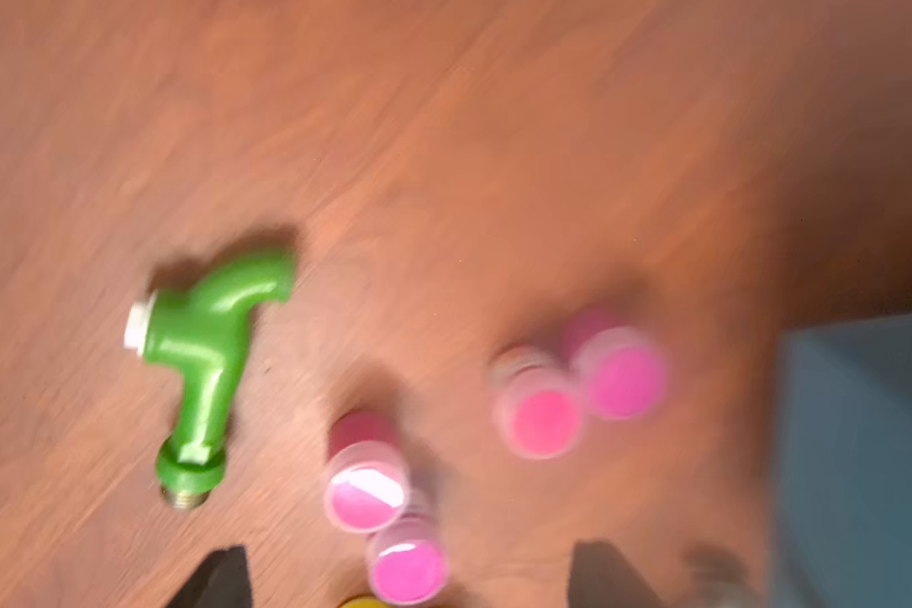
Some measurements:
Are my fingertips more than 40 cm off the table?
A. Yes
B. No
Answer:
B
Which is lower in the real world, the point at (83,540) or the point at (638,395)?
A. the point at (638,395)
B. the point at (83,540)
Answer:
B
